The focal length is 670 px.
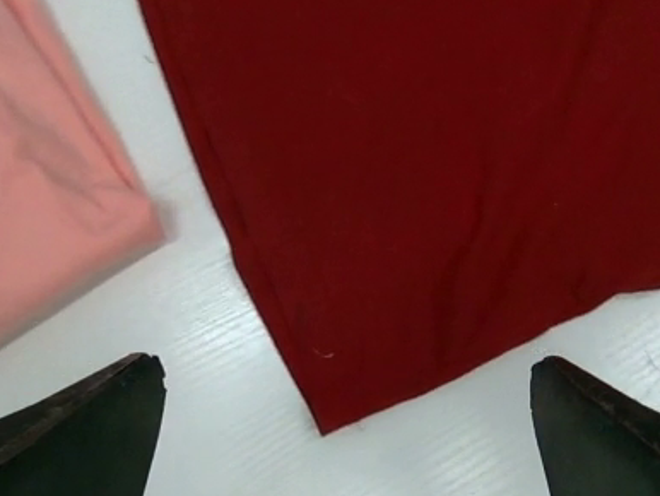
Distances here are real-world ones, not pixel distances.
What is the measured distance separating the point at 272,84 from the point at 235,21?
0.038m

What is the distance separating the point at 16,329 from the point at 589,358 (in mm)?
289

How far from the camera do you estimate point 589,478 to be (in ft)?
0.350

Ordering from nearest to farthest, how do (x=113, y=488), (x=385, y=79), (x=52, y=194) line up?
(x=113, y=488) → (x=52, y=194) → (x=385, y=79)

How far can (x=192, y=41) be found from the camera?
354 mm

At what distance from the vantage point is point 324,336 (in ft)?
1.122

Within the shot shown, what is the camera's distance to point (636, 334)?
335 millimetres

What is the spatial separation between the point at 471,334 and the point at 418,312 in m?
0.030

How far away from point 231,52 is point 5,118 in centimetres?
11.2

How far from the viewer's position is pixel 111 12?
0.360m

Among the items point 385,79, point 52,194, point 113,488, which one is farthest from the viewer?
point 385,79

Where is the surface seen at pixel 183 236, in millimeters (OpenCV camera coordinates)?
(-75, -5, 352)

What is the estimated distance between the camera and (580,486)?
0.367ft

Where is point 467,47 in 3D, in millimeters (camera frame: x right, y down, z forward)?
(70, -102, 343)

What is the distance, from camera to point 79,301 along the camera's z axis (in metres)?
0.353

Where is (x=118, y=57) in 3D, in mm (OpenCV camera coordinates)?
(-108, -98, 358)

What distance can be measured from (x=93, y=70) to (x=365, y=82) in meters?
0.141

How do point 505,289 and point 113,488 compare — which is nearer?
point 113,488

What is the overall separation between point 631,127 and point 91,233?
272 mm

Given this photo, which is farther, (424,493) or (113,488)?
(424,493)

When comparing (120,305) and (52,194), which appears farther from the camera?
(120,305)

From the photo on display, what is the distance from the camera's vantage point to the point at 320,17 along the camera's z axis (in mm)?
350

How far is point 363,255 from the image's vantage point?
342 mm
